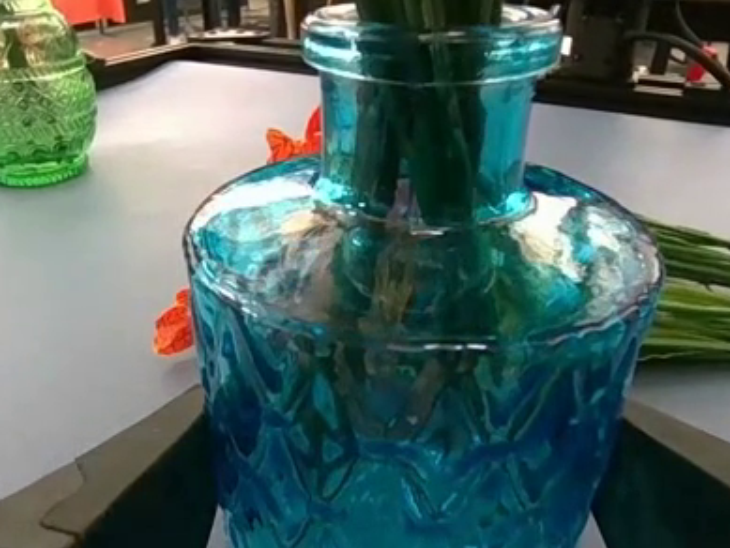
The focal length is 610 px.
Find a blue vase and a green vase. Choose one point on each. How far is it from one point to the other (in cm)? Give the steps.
Blue vase: pixel (426, 280), depth: about 7.3 cm
Green vase: pixel (14, 87), depth: about 28.6 cm
Offset in the image plane: about 19.6 cm
Depth offset = 28.6 - 7.3 = 21.3 cm
Total distance = sqrt(offset in the image plane^2 + depth offset^2) = sqrt(19.6^2 + 21.3^2) = 28.9 cm
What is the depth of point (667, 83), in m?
0.459
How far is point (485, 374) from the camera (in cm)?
7.0
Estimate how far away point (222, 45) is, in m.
0.582
